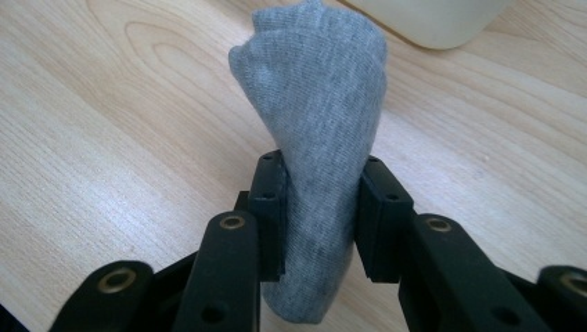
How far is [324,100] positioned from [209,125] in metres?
0.089

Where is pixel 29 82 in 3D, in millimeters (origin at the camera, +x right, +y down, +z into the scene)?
(-139, -44, 158)

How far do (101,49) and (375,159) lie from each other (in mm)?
158

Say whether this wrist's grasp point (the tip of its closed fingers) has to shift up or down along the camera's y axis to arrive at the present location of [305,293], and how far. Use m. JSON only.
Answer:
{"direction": "down", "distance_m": 0.030}

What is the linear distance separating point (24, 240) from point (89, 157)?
47 millimetres

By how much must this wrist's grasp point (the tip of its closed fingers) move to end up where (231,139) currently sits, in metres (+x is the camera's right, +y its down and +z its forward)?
(-0.040, -0.020, 0.039)

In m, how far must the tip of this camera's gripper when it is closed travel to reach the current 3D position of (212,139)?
0.066

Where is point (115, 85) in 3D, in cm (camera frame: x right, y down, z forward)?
(-9.4, -4.3, 15.8)

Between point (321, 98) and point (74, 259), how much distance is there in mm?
138

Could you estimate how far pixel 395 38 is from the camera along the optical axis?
6.47 inches

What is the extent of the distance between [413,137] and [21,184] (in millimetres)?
195

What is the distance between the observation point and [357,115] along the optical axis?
0.082 metres

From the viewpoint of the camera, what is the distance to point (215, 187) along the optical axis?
0.479 ft

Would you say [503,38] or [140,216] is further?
[503,38]

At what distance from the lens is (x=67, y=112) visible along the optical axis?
154 mm

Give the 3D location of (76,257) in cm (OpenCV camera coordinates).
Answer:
(-10.0, 4.3, 13.9)

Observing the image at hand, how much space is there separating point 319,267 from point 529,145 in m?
0.136

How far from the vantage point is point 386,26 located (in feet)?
0.543

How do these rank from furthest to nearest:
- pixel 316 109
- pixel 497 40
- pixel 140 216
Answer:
pixel 497 40, pixel 140 216, pixel 316 109

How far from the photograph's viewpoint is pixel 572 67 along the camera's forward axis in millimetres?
162

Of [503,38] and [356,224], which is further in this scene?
[503,38]

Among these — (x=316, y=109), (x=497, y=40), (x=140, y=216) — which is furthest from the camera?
(x=497, y=40)

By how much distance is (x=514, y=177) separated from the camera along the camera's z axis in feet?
0.484

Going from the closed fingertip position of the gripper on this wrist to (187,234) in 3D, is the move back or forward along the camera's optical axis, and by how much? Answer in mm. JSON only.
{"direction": "forward", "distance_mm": 29}

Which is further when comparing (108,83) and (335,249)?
(108,83)

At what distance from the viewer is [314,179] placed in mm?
85

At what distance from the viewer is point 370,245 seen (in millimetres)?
79
